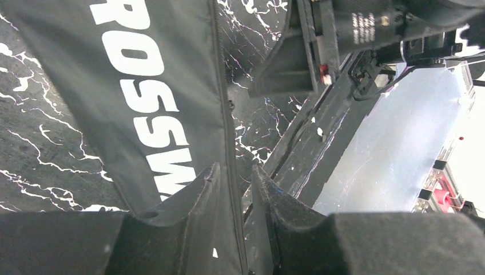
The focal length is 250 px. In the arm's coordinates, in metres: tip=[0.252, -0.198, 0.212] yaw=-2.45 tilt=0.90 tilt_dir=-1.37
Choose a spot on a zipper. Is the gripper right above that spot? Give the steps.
Zipper: pixel (229, 133)
Where the gripper would land: (159, 139)
Offset right in the image ≈ 0.093 m
Offset up in the image ≈ 0.005 m
Image right, in the arm's axes = (cos(yaw), sin(yaw)) = (cos(-2.45), sin(-2.45)) = (-0.770, -0.638)
Image up, in the arm's axes = (-sin(yaw), cos(yaw)) = (0.638, -0.770)
Move = offset right × image right + offset up × image up = 0.093 × (-0.770, -0.638) + 0.005 × (0.638, -0.770) = (-0.068, -0.063) m
Target = tip + move = (0.252, -0.198) + (-0.068, -0.063) = (0.184, -0.261) m
Length of the move = √((-0.068)² + (-0.063)²) = 0.093 m
Lined up (within 0.02 m)? 0.093 ≥ 0.02, so no
